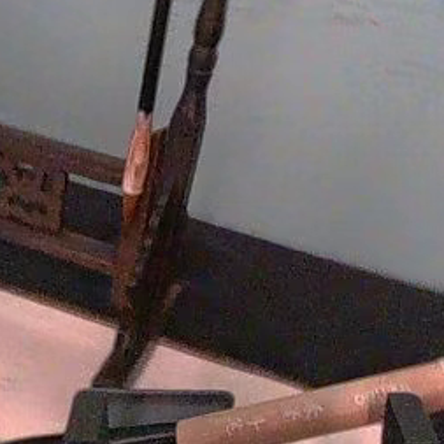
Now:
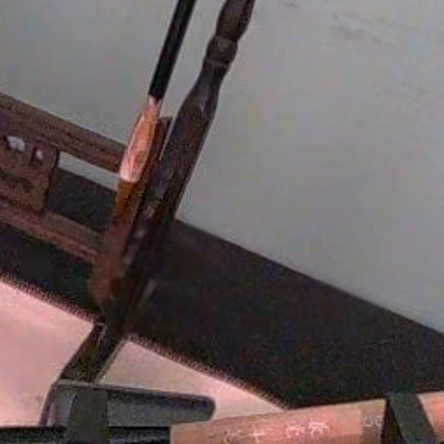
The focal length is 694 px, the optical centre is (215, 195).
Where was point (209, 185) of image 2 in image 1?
[230, 184]
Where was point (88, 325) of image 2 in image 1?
[114, 334]
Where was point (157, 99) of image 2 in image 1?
[147, 113]
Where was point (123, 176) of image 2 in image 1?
[126, 189]
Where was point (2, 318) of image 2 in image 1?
[37, 336]
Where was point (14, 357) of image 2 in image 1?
[50, 371]
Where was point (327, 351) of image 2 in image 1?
[359, 335]
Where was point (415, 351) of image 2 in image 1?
out of view
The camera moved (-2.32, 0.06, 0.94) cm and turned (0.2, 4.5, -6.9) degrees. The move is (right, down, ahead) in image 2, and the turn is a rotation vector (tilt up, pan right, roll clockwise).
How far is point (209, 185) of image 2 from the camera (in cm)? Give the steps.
Match in image 1: (230, 184)
Lens distortion: small
Without the rotation = (230, 184) rotated by (-0.2, -4.5, 6.9) degrees = (177, 185)
Shift in x = 177 - 209 = -32 px
Pixels from centre = 177 - 215 = -38 px
Depth = (focal length * move right - pixels from centre * move ahead) / shift = (694 * (-2.32) - (-38) * 0.94) / (-32) = (-1610.08 - (-35.72)) / (-32) = -1574.36 / (-32) = 49.2 cm
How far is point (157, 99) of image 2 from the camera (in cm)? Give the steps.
Match in image 1: (147, 113)
Lens distortion: small
Without the rotation = (147, 113) rotated by (-0.2, -4.5, 6.9) degrees = (102, 104)
Shift in x = 102 - 157 = -55 px
Pixels from centre = 102 - 215 = -113 px
Depth = (focal length * move right - pixels from centre * move ahead) / shift = (694 * (-2.32) - (-113) * 0.94) / (-55) = (-1610.08 - (-106.22)) / (-55) = -1503.86 / (-55) = 27.3 cm
